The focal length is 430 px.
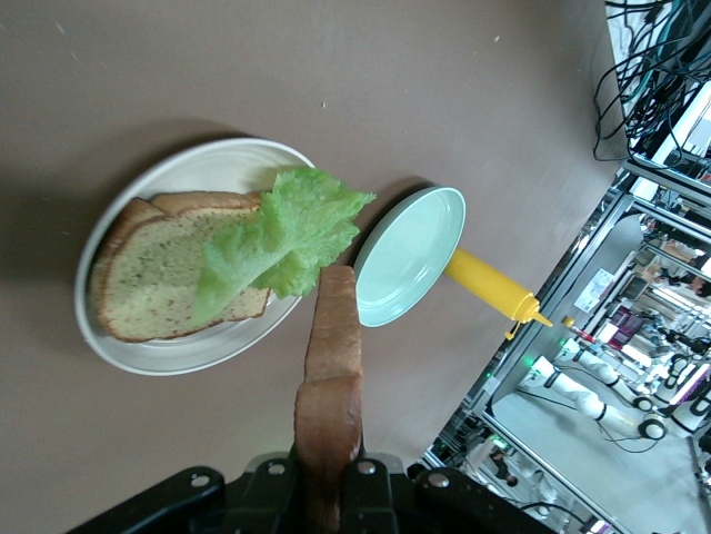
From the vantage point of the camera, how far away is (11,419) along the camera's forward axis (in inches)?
11.48

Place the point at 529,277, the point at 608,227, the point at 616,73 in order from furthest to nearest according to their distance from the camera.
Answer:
the point at 608,227 → the point at 529,277 → the point at 616,73

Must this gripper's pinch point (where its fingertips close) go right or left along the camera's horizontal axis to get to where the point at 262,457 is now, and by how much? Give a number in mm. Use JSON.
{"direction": "left", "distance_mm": 18}

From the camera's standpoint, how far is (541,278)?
1.328 meters

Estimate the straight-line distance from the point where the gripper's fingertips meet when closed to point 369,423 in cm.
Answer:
75.0

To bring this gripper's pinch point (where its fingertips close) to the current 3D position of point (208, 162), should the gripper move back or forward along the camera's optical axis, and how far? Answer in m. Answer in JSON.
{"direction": "forward", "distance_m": 0.113}

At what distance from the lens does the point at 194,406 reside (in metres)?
0.429

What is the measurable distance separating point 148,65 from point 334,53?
0.448 ft

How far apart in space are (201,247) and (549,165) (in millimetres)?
705

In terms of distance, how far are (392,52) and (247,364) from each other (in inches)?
13.00

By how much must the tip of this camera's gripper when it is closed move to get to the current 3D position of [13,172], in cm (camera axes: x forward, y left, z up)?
(5.2, 16.5, 11.3)

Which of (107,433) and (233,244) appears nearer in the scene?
(233,244)

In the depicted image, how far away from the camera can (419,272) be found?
2.026 ft

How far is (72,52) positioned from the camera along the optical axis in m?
0.206

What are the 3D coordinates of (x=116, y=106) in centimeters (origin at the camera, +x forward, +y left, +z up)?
(23.2, 13.2, 9.0)

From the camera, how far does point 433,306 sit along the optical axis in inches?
30.13

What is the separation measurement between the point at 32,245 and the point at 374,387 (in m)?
0.626

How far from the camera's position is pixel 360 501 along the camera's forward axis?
97mm

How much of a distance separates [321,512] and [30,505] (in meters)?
0.361

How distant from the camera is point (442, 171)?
0.525 metres

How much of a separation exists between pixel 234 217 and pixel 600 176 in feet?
3.792

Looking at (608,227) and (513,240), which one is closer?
(513,240)

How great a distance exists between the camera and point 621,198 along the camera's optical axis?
1.878 metres

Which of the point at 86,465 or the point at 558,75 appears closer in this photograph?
the point at 86,465

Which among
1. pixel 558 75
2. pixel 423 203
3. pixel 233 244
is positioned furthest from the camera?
pixel 558 75

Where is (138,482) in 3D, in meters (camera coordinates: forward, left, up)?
(0.428, 0.222, -0.210)

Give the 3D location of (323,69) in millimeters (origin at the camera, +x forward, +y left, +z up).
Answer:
(316, 26, 149)
